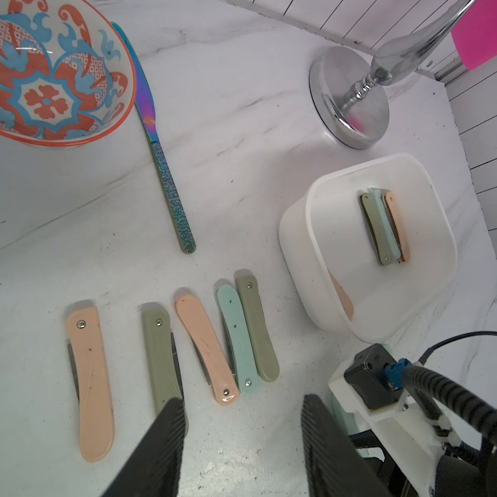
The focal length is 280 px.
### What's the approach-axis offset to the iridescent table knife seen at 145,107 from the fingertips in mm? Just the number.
238

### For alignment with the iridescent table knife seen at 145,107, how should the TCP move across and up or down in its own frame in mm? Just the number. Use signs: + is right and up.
[-84, +81]

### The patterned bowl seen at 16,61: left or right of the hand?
left

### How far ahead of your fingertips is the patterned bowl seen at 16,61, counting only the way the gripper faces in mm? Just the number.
193

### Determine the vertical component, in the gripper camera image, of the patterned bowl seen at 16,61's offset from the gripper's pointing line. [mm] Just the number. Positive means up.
+113

